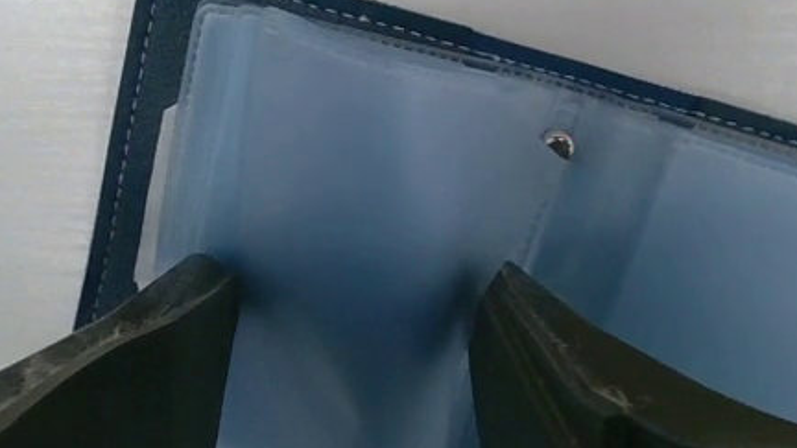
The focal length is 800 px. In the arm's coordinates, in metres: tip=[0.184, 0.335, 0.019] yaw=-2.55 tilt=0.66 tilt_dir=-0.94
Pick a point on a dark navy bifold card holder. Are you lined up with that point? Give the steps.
Dark navy bifold card holder: at (358, 148)
Going straight down, the gripper lands at: (347, 278)
Error right in the picture ≈ 0.003 m
Error up in the picture ≈ 0.027 m
Picture right, in the arm's axes = (cos(yaw), sin(yaw)) = (cos(-2.55), sin(-2.55)) = (-0.830, -0.558)
Picture up, in the arm's axes = (-sin(yaw), cos(yaw)) = (0.558, -0.830)
Move = error right · picture right + error up · picture up = 0.003 · (-0.830, -0.558) + 0.027 · (0.558, -0.830) = (0.013, -0.024) m
Target = tip + move = (0.184, 0.335) + (0.013, -0.024) = (0.197, 0.311) m
Distance to move = √(0.013² + (-0.024)²) = 0.027 m
Lined up (within 0.02 m)? 0.027 ≥ 0.02, so no
